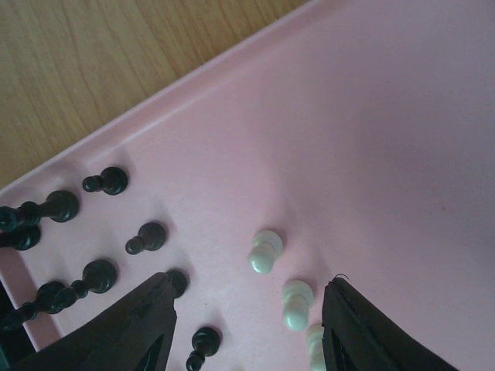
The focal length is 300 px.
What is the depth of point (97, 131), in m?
0.15
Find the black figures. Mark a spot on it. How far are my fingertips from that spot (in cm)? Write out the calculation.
Where the fingertips would meet: at (251, 292), depth: about 9.5 cm
Black figures: at (148, 237), depth: about 15.9 cm
Ahead = object depth - fingertip depth = 15.9 - 9.5 = 6.4 cm
Right of the fingertips: about -5.4 cm
Down from the fingertips: about -0.6 cm
Distance = sqrt(ahead^2 + right^2 + down^2) = sqrt(6.4^2 + (-5.4)^2 + (-0.6)^2) = 8.4 cm
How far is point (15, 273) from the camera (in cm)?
18.5
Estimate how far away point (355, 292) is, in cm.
7.9
